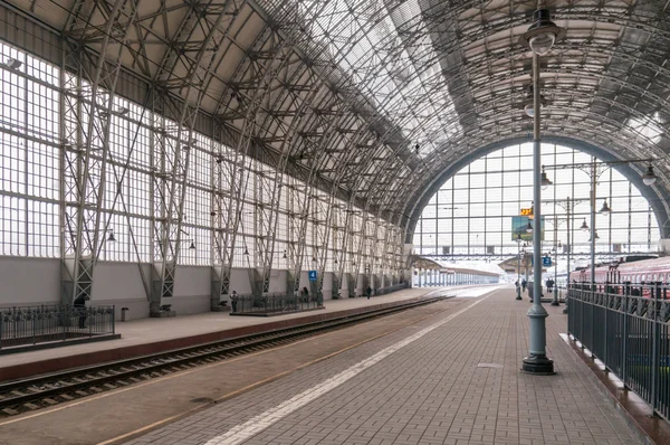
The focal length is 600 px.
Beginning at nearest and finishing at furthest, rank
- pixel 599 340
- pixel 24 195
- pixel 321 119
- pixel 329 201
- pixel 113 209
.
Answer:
pixel 599 340
pixel 24 195
pixel 113 209
pixel 321 119
pixel 329 201

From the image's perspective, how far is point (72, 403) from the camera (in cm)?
1181

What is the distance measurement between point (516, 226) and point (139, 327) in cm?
5601

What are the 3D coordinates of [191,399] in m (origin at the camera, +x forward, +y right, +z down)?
(11.73, -2.80, 3.45)

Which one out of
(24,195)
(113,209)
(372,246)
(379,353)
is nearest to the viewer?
(379,353)

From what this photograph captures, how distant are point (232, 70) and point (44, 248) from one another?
17.7 meters

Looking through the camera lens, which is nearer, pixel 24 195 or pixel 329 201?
pixel 24 195

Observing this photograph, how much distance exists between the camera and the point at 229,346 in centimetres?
2192

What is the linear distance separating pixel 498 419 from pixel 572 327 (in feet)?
39.7

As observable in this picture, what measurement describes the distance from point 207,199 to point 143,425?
31450mm

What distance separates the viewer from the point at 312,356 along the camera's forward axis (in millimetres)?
18094

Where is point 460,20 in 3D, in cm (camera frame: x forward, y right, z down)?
(4391, 916, -1470)

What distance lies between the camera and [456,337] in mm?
23031

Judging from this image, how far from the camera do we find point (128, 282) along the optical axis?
32344 mm

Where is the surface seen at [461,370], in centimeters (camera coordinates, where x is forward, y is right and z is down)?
(1456, 307, 358)

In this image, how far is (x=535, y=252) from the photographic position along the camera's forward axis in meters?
14.2

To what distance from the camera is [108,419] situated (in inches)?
395

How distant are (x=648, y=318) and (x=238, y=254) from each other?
3779 centimetres

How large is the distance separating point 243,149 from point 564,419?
36.7 metres

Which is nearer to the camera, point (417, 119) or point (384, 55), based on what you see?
point (384, 55)

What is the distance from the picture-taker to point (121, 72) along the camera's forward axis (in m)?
31.8

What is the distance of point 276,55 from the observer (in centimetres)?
3550
